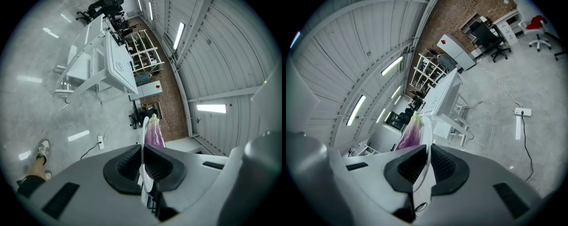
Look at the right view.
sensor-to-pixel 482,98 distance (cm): 107
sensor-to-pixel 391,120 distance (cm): 530
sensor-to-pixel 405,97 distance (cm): 583
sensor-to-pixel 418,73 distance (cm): 436
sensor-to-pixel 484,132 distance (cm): 77
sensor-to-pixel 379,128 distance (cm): 502
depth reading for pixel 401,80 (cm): 518
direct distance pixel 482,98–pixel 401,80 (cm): 589
